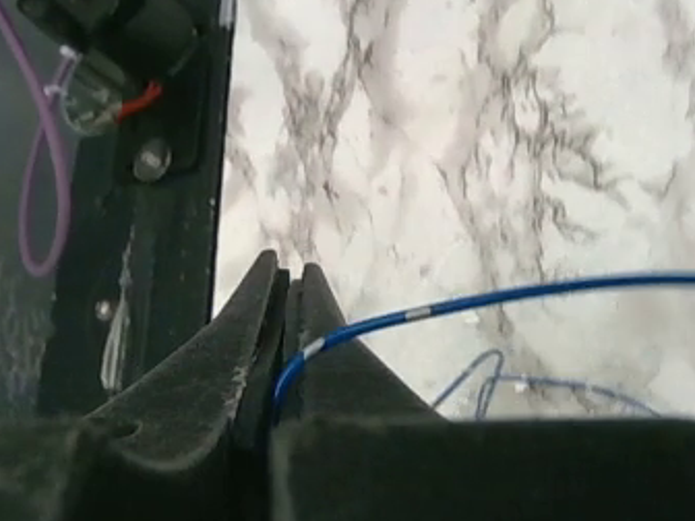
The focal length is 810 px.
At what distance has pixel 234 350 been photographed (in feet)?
0.332

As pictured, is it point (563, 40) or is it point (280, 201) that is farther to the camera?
point (280, 201)

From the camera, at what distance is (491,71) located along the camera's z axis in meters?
0.437

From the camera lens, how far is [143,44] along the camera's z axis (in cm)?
51.2

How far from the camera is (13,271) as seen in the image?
56.3cm

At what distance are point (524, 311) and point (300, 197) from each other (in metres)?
0.150

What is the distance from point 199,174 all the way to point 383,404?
444mm

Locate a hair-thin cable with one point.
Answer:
(590, 282)

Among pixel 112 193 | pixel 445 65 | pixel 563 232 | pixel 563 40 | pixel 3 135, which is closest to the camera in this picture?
pixel 563 232

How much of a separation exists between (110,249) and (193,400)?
460mm

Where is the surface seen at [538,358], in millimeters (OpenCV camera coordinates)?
(87, 44, 378)

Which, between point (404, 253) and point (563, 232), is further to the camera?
point (404, 253)

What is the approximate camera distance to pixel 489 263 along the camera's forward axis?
0.403 meters

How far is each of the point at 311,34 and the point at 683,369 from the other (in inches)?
11.68

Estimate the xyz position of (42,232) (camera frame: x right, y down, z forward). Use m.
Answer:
(-0.213, -0.020, 0.560)

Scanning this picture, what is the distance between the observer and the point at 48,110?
54.9 centimetres

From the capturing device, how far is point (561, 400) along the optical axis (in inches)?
14.46

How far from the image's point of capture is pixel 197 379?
9.2cm
